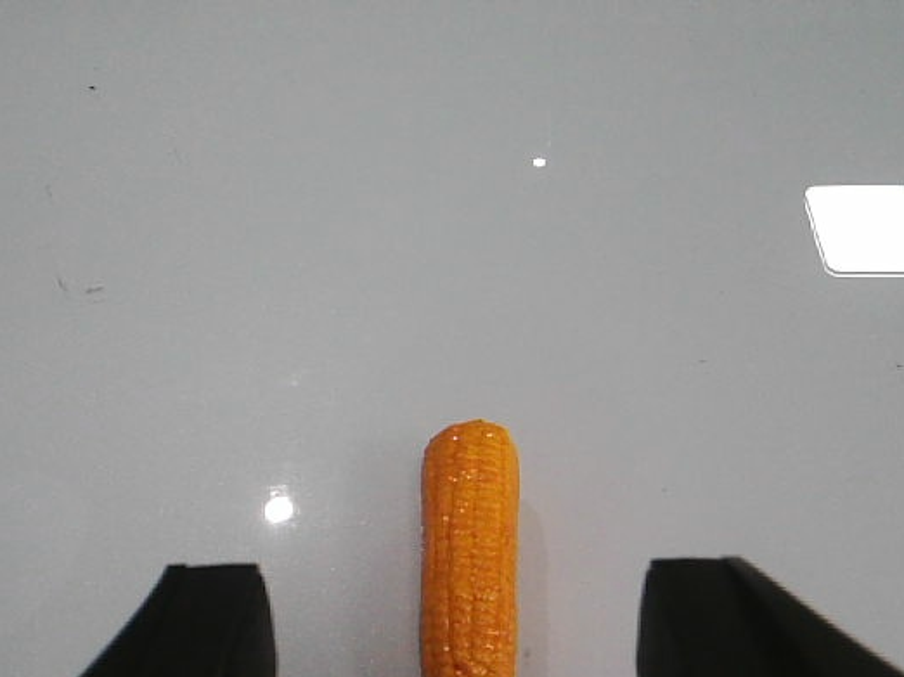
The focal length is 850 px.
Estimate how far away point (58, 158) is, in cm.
58.9
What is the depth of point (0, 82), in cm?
65.0
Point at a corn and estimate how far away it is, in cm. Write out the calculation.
Location: (468, 475)
Edges: (423, 581), (515, 583)
Size in pixels = sqrt((515 - 423)**2 + (583 - 581)**2) = 92 px
Real size ~ 3.7 cm
Distance = focal length * real size / size in pixels = 850 * 3.7 / 92 = 34.2 cm
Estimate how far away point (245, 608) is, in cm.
10.3
